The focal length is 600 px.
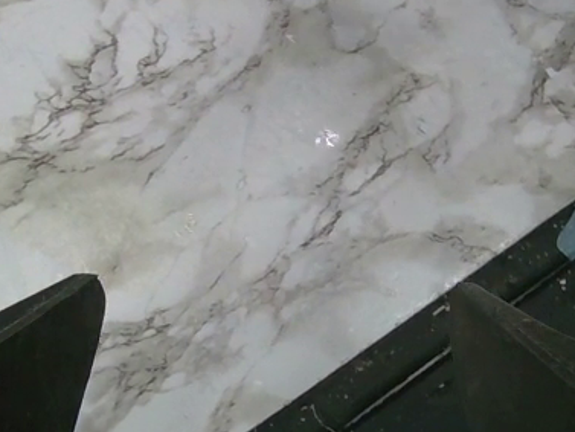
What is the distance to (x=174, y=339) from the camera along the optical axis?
1.042ft

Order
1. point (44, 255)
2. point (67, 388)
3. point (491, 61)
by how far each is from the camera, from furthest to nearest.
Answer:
point (491, 61), point (44, 255), point (67, 388)

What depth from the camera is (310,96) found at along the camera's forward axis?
349 millimetres

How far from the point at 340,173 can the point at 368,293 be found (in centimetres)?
7.0

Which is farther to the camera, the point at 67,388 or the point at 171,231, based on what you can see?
the point at 171,231

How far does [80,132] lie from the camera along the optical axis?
1.080ft

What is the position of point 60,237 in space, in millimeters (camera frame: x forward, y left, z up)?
(319, 121, -11)

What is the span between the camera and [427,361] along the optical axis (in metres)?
0.338

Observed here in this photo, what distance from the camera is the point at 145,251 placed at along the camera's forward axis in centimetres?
32.3

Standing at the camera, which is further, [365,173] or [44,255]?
[365,173]

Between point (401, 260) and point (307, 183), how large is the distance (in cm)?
6.9

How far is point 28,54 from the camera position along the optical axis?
0.333m

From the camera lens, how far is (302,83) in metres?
0.350

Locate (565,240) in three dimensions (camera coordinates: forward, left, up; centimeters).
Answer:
(35.7, -16.8, -1.5)

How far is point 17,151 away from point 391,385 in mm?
242

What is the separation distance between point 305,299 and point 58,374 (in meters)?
0.214

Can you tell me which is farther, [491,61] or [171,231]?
[491,61]

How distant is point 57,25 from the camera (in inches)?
13.28

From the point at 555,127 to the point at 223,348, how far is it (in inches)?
9.47

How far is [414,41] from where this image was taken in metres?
0.363

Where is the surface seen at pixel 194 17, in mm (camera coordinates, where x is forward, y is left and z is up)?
(348, 54, 115)

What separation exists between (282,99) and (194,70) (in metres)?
0.053

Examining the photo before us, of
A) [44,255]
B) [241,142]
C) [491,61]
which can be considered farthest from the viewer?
[491,61]
